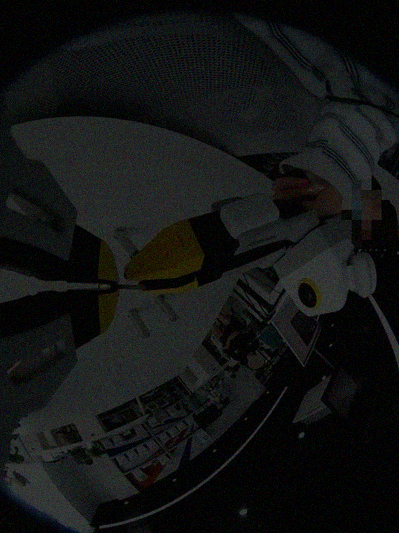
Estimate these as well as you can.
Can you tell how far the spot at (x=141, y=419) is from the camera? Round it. 222 cm
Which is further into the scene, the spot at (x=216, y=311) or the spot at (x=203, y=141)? the spot at (x=216, y=311)
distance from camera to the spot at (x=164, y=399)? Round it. 402 cm
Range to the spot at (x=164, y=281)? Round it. 13 cm
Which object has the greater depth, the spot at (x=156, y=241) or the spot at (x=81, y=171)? the spot at (x=81, y=171)
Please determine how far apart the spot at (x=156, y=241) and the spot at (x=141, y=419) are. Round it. 339 cm
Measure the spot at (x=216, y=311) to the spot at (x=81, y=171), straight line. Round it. 65 cm
